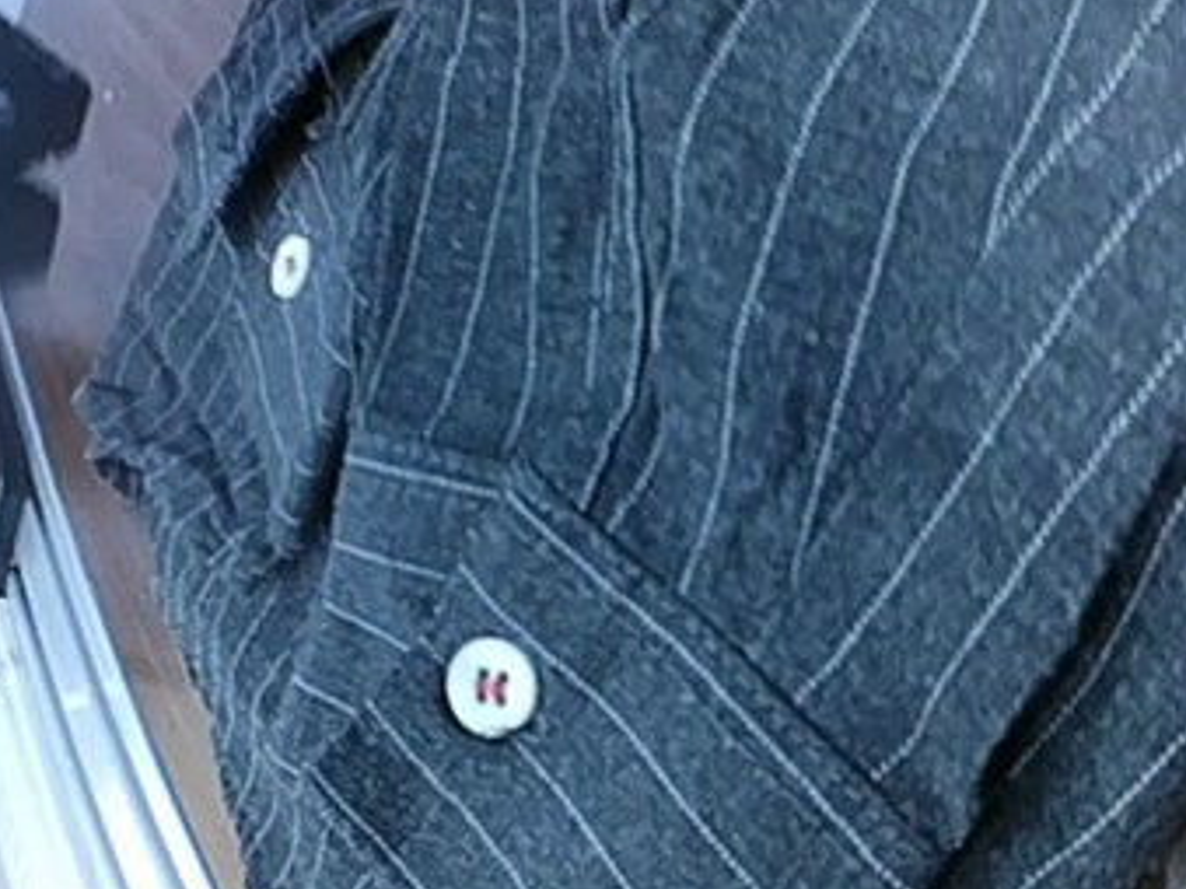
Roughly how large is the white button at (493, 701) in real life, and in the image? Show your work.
Real span ≈ 1.1 cm
Edge pixels: (493, 638), (493, 736)
Apparent span = 736 - 638 = 98 px
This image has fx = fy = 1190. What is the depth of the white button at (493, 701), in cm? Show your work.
Depth = focal length × real span / apparent span = 1190 × 1.1 / 98 = 13.4 cm
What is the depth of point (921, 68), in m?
0.118
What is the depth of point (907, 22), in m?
0.119
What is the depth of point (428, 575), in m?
0.142
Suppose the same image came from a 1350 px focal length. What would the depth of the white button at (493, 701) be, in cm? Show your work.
Depth = focal length × real span / apparent span = 1350 × 1.1 / 98 = 15.2 cm
